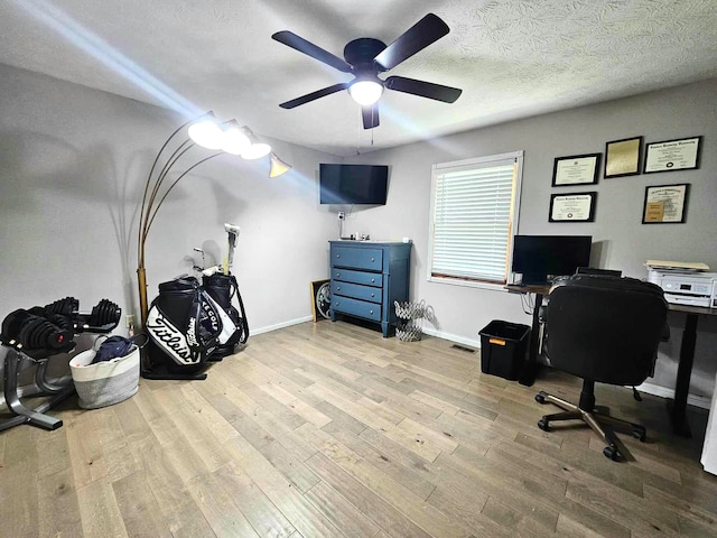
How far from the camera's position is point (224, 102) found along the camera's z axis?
2516 mm

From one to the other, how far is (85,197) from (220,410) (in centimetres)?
198

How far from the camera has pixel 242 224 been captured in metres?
3.29

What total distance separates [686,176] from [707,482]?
1959mm

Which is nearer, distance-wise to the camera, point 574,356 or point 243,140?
point 574,356

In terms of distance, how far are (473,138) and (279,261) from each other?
2.64 metres

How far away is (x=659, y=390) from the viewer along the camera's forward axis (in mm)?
2277

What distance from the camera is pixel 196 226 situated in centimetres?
292

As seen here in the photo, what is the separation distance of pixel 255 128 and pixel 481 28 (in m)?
2.39

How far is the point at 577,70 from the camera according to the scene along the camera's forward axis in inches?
75.5

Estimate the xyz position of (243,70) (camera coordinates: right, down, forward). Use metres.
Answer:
(-0.78, -1.36, 1.99)

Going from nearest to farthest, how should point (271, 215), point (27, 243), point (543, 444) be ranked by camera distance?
point (543, 444), point (27, 243), point (271, 215)

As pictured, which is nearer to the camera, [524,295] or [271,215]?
[524,295]

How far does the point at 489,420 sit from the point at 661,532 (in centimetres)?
83

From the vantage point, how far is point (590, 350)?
5.25 ft

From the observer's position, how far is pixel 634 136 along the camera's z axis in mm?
2262

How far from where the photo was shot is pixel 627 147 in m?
2.28

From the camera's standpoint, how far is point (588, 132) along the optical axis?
245cm

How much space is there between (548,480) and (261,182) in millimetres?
3531

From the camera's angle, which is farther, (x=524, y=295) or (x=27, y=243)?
(x=524, y=295)

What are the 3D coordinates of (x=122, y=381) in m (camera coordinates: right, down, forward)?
(-1.67, 0.80, 2.05)

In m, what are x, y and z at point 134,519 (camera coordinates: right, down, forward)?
(-0.95, 1.06, 1.23)

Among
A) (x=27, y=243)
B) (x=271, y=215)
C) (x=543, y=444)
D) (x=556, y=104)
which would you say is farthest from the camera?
(x=271, y=215)
